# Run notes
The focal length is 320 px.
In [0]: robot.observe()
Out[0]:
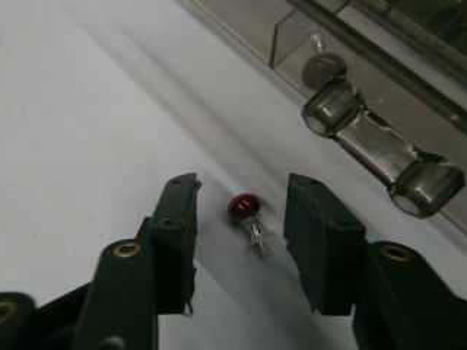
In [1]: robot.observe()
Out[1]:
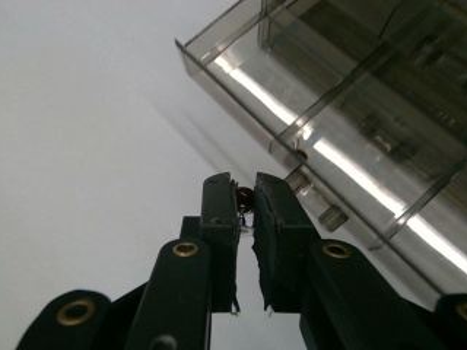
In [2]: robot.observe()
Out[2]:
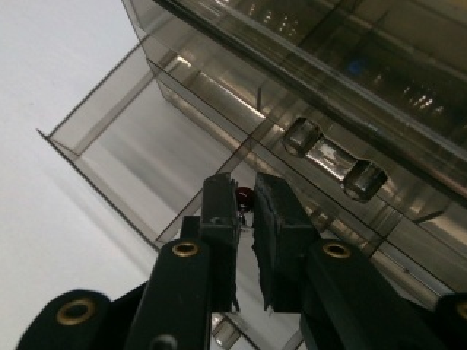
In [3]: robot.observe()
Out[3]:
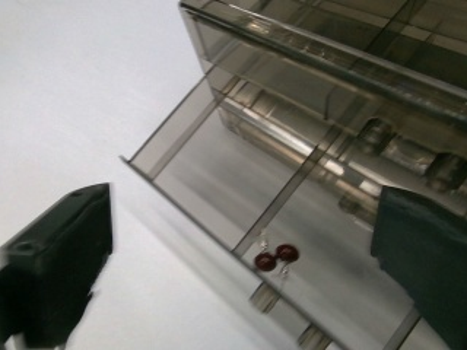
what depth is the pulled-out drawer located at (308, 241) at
about 19.0 centimetres

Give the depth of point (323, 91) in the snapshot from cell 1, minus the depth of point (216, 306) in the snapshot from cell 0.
12.4 centimetres

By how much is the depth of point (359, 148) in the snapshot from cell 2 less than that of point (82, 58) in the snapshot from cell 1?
14.6 centimetres

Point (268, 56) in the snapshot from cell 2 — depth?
about 10.2 centimetres

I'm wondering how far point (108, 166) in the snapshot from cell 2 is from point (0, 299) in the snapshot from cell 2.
about 10.3 centimetres

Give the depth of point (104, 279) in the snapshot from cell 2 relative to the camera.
about 18.3 centimetres

